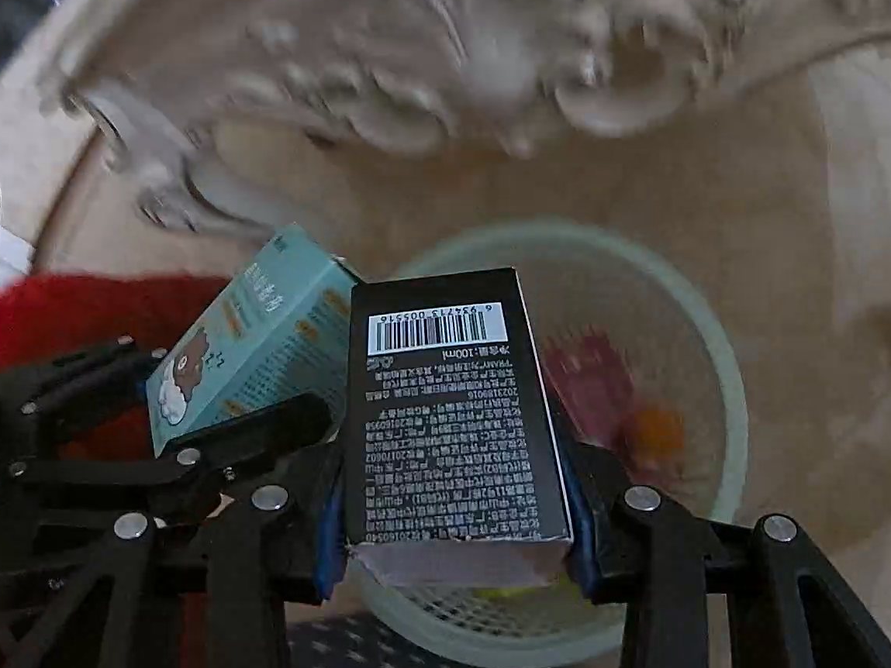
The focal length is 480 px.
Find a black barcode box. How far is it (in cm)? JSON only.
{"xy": [449, 422], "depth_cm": 8.8}
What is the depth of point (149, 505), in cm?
9.4
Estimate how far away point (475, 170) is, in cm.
64.4
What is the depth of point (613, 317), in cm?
30.1
